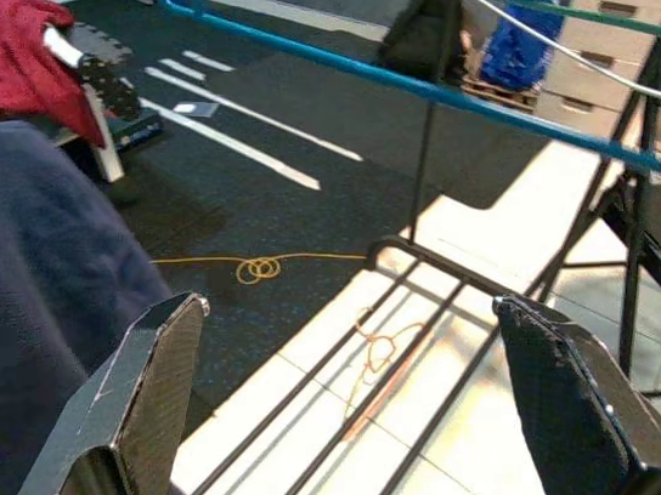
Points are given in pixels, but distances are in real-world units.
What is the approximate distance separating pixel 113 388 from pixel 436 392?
916mm

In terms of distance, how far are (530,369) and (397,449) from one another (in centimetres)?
81.6

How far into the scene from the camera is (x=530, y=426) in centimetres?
9.3

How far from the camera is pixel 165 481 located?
0.272ft

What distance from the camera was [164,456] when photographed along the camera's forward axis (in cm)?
8.3

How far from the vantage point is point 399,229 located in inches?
49.17

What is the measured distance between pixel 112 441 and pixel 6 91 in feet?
3.529

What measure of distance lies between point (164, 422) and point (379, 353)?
92.6 cm

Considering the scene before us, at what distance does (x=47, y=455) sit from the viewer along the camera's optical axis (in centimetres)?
6.6

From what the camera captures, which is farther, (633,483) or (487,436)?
(487,436)

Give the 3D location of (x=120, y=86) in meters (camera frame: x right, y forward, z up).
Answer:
(-0.424, 0.990, 0.326)

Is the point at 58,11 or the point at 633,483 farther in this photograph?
the point at 58,11

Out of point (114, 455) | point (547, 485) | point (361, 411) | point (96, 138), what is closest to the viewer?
point (114, 455)

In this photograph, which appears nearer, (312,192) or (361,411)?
(361,411)

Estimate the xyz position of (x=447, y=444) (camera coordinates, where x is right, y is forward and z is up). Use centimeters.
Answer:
(20.0, 85.3, -33.7)

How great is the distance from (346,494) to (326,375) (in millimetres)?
219

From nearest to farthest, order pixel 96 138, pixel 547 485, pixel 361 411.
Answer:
pixel 547 485
pixel 361 411
pixel 96 138

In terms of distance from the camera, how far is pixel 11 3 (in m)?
0.981

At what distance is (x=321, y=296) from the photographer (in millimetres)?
1075

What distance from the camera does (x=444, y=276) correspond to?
1143mm

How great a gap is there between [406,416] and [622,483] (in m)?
0.868

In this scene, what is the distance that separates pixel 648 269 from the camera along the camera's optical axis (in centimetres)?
75.1

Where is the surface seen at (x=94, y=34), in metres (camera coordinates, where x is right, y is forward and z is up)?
(-0.543, 1.122, 0.491)
